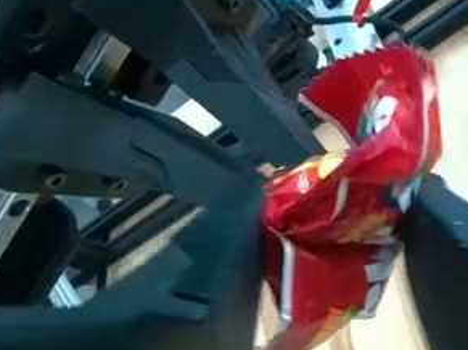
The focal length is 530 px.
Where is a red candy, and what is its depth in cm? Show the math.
Pixel: (336, 204)
Edges: (273, 177), (398, 225)
Apparent size = sqrt((398 - 273)**2 + (225 - 177)**2) = 134 px
True size ~ 2.4 cm
Depth = focal length * true size / apparent size = 530 * 2.4 / 134 = 9.5 cm
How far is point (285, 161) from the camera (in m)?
0.12
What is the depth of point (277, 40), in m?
0.46
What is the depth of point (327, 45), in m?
0.57
